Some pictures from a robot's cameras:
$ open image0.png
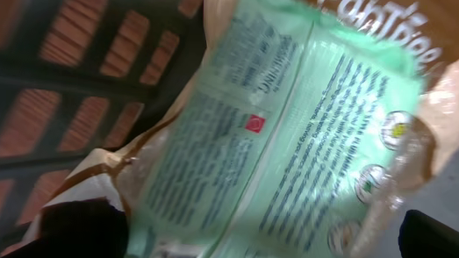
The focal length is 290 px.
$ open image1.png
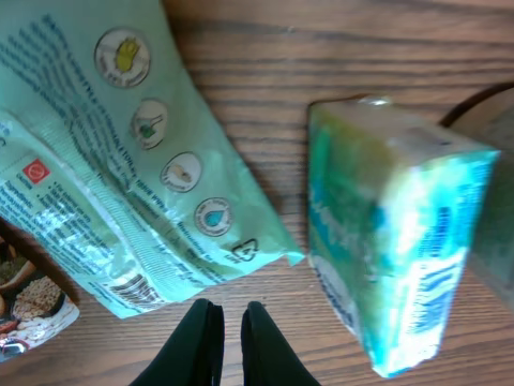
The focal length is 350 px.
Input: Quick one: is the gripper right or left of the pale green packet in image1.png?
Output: right
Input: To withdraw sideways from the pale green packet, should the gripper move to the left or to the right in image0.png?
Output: left
